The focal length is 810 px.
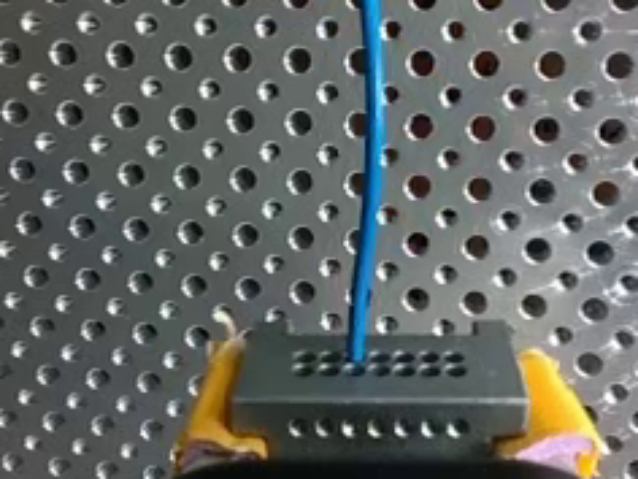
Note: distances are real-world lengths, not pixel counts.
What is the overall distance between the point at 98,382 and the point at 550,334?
0.17 m

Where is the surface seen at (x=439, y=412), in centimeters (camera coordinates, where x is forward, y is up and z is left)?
(11.4, -2.4, -1.7)

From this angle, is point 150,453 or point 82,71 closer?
point 82,71

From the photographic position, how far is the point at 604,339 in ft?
0.89

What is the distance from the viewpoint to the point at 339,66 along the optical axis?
26.3cm

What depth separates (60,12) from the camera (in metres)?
0.28

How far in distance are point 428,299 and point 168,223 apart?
9.5 cm

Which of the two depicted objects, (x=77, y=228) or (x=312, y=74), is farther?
(x=77, y=228)

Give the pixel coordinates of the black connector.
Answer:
[382,385]

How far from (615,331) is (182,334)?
0.505 feet

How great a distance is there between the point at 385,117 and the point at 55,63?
0.370 ft

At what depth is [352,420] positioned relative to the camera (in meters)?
0.12

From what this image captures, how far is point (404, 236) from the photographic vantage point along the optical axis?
0.28m

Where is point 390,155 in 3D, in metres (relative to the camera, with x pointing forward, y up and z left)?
(0.273, 0.028, -0.024)

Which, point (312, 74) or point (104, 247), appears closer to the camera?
point (312, 74)

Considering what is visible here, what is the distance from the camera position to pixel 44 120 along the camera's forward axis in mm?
289

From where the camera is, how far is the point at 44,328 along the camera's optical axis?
1.039 ft

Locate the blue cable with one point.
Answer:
(371, 139)

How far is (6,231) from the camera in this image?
30.4 cm
